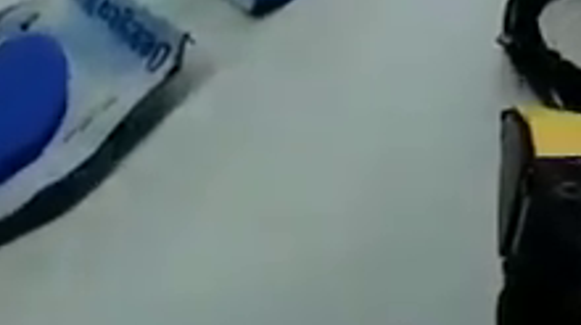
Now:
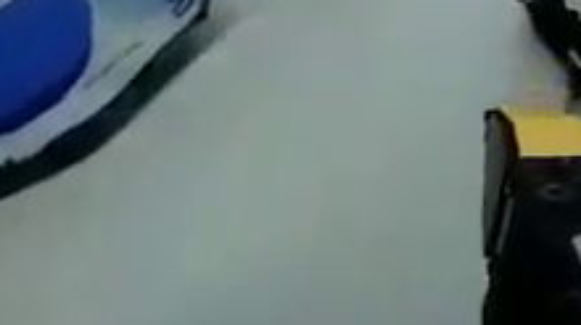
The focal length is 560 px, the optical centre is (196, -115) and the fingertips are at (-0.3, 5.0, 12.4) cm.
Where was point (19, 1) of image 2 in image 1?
out of view
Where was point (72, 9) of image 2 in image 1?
[49, 61]
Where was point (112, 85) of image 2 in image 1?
[89, 141]
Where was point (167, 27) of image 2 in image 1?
[142, 83]
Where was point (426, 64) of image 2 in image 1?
[404, 108]
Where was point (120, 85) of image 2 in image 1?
[97, 142]
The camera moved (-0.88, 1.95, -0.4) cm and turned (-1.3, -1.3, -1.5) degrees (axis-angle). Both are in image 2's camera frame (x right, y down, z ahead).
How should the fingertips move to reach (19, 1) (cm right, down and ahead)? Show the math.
Same point in image 1: out of view, so can't triangulate
Depth by eye ≈ 29.8 cm
Right of the camera ≈ -9.9 cm
Down from the camera ≈ 6.5 cm
From the fingertips = (right, down, depth) - fingertips = (-9.9, 6.5, 29.8) - (-0.3, 5.0, 12.4) = (-9.6, 1.5, 17.4) cm
Between the fingers? no
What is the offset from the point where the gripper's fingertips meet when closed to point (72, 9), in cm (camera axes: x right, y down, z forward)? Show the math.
Same point in image 1: (49, 61)
Lens distortion: too large to triangulate
Depth by eye ≈ 28.6 cm
Right of the camera ≈ -6.5 cm
Down from the camera ≈ 6.5 cm
From the fingertips = (right, down, depth) - fingertips = (-6.5, 6.5, 28.6) - (-0.3, 5.0, 12.4) = (-6.2, 1.5, 16.2) cm
Between the fingers? no
